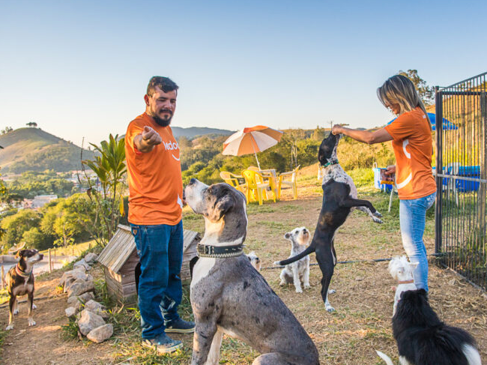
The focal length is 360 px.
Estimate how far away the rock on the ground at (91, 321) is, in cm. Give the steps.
Edges: (79, 331), (102, 317)
True size ≈ 27.5 cm
Size in the image = √((102 − 79)² + (331 − 317)²) = 27 px
Distance = focal length × true size ÷ size in the image = 360 × 27.5 ÷ 27 = 366.7 cm
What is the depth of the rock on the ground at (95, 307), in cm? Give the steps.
Edges: (84, 306), (107, 316)
True size ≈ 27.5 cm
Size in the image = √((107 − 84)² + (316 − 306)²) = 25 px
Distance = focal length × true size ÷ size in the image = 360 × 27.5 ÷ 25 = 396.0 cm
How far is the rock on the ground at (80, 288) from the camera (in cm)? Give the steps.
Edges: (67, 291), (94, 284)
True size ≈ 36.6 cm
Size in the image = √((94 − 67)² + (291 − 284)²) = 28 px
Distance = focal length × true size ÷ size in the image = 360 × 36.6 ÷ 28 = 470.6 cm
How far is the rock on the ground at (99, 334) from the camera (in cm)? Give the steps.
Edges: (86, 336), (112, 326)
True size ≈ 28.4 cm
Size in the image = √((112 − 86)² + (336 − 326)²) = 28 px
Distance = focal length × true size ÷ size in the image = 360 × 28.4 ÷ 28 = 365.1 cm
